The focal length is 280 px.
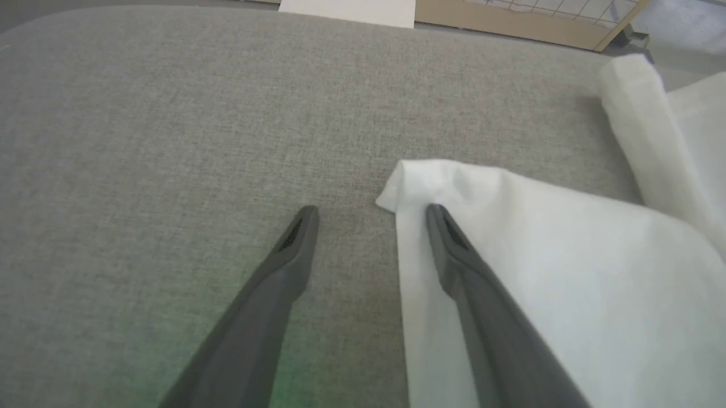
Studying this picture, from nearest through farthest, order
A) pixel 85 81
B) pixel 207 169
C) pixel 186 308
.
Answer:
pixel 186 308 < pixel 207 169 < pixel 85 81

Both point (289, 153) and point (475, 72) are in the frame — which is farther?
point (475, 72)

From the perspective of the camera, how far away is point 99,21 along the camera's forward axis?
152 mm

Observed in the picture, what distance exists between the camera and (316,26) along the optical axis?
153 millimetres

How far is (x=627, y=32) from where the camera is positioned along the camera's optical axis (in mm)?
587

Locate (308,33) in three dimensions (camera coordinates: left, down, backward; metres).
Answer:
(0.028, -0.087, -0.150)

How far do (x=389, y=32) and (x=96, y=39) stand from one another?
0.161 m

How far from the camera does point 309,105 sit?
12.6cm

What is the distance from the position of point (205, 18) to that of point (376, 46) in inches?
3.87

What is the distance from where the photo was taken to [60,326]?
85 millimetres

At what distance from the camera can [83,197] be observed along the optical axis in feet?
0.326

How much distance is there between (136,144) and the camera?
11.1cm

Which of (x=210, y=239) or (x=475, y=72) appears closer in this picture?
(x=210, y=239)

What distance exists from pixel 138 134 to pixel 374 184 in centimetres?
10.0

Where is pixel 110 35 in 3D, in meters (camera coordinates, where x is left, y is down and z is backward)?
(0.138, -0.087, -0.146)

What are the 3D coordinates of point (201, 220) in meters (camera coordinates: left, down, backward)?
(0.057, 0.009, -0.098)

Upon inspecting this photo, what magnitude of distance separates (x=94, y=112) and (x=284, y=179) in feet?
0.308

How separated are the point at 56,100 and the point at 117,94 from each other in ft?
0.110

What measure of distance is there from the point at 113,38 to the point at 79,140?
7.2 cm

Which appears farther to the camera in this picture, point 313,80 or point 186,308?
point 313,80

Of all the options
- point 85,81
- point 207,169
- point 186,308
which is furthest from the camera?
point 85,81

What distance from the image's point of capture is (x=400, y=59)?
0.476ft

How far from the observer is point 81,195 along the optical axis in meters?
0.100
